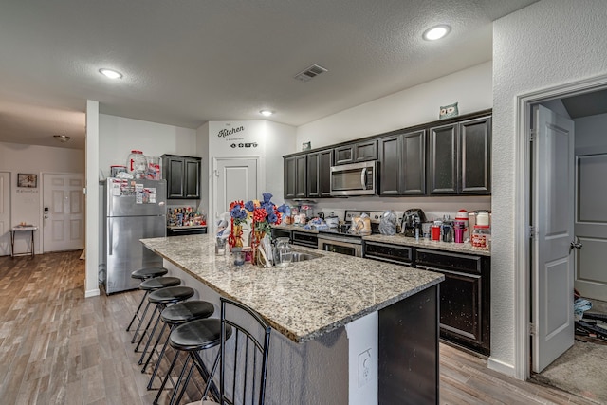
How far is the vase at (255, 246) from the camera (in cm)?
191.0
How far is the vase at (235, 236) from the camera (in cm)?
218.2
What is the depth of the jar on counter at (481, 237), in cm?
243.9
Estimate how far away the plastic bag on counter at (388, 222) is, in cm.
341.2
